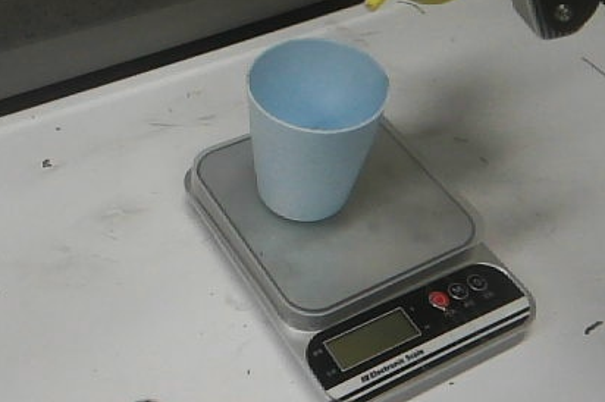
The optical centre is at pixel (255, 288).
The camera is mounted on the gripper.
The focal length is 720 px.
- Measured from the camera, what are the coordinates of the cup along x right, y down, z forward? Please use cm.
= (3.7, -11.4, 42.1)
